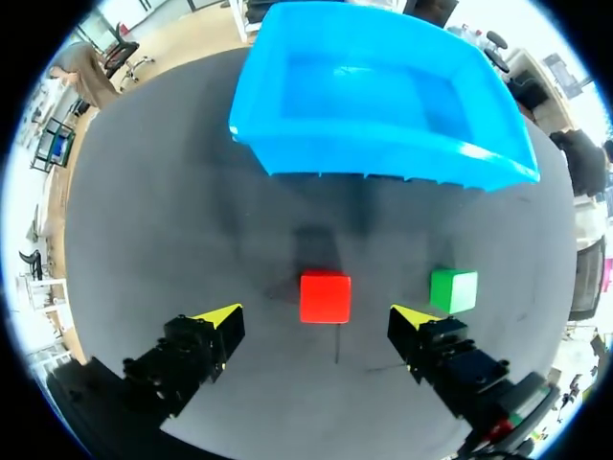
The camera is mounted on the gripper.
### From the camera's view, a person staring at the red cube at (325, 295) hears 'look at the green cube at (454, 290)'. Which way do they turn, left or right?
right

### Suppose the green cube at (454, 290) leans over sideways onto the red cube at (325, 295). Which side of the green cube at (454, 290) should be propped, left or right, camera's view?
left

